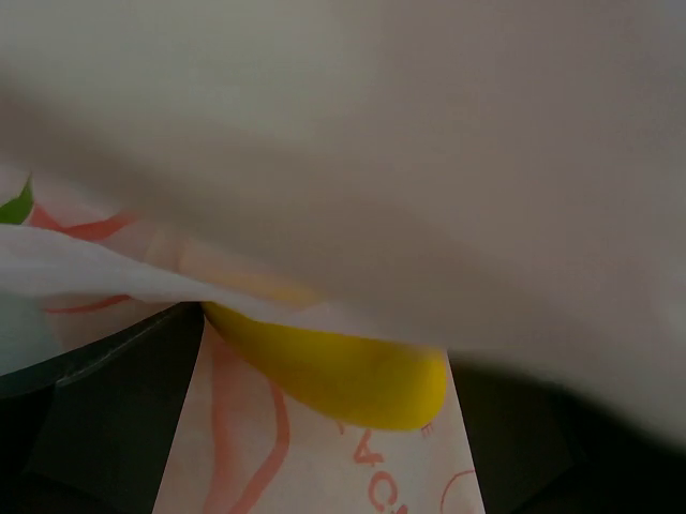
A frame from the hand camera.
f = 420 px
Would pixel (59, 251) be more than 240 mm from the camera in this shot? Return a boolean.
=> False
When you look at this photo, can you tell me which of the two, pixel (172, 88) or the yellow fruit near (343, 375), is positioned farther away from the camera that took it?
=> Pixel (172, 88).
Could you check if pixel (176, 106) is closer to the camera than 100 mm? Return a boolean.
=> False
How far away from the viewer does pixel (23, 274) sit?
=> 172 mm.
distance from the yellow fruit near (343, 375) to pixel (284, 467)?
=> 54 mm.
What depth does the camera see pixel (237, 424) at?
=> 197 mm.
